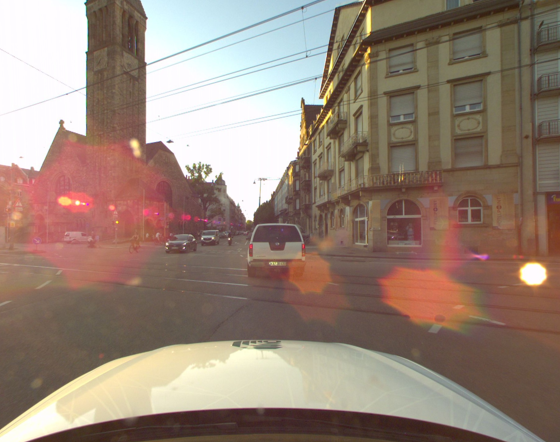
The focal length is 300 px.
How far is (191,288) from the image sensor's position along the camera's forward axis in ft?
26.0

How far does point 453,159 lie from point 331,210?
1457 centimetres

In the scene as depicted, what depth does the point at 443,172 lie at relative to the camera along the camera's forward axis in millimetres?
20856

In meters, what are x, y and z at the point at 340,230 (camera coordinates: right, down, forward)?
(5.98, 1.00, 30.99)

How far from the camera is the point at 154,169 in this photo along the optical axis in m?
57.3

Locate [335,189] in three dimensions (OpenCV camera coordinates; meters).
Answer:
(5.72, -3.31, 32.64)

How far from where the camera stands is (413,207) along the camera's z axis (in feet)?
72.5

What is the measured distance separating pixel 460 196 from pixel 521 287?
45.2 feet

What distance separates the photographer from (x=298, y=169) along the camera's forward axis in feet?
189

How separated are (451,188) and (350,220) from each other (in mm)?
8608

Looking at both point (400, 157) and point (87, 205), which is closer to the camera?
point (400, 157)

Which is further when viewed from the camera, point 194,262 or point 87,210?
point 87,210

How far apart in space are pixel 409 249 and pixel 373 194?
4575 mm

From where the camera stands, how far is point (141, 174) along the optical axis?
170 ft

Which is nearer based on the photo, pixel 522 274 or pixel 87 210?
pixel 522 274

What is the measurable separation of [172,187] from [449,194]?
54.5 meters

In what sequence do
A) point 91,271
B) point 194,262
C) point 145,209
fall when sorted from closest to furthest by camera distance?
point 91,271 < point 194,262 < point 145,209

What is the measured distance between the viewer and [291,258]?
349 inches

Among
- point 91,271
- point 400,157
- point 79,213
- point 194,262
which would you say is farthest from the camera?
point 79,213

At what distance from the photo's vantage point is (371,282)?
906 centimetres

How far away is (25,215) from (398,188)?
66.9 m

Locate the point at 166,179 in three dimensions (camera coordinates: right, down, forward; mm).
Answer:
(-24124, -8586, 60828)

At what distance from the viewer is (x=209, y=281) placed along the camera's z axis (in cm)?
906
